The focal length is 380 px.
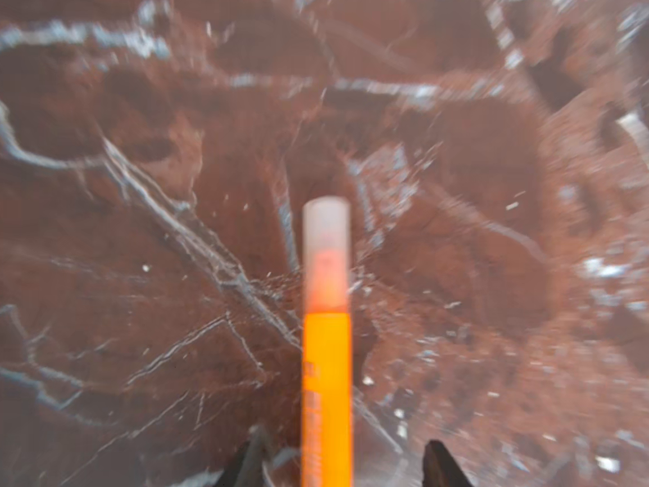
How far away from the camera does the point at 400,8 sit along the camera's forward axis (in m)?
0.158

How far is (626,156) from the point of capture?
0.540ft

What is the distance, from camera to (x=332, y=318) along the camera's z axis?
0.118 meters

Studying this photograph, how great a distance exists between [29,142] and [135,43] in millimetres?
47

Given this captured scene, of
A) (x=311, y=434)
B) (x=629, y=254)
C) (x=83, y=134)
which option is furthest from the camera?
(x=629, y=254)

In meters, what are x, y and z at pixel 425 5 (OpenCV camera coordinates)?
(0.044, -0.095, 0.161)

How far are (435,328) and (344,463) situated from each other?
5.5 cm

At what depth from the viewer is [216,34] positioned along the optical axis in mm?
145

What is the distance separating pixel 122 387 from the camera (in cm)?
12.2

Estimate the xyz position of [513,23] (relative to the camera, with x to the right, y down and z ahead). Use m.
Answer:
(0.085, -0.092, 0.166)

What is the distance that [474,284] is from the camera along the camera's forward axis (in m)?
0.144

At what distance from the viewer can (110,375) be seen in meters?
0.122

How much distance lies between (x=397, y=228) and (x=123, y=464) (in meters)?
0.115

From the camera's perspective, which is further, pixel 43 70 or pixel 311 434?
pixel 43 70

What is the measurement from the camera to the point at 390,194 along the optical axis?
14.5 centimetres

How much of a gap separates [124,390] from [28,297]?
0.040 m

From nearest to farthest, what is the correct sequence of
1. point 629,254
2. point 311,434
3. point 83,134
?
point 311,434, point 83,134, point 629,254

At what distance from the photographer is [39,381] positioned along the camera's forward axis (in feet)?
0.391

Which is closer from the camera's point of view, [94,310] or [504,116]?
[94,310]

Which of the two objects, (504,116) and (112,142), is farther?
(504,116)

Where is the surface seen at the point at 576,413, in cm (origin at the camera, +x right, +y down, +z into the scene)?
(9.9, 6.2, 14.2)

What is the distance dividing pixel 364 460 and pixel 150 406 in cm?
7.2

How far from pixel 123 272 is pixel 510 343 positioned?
0.141 meters
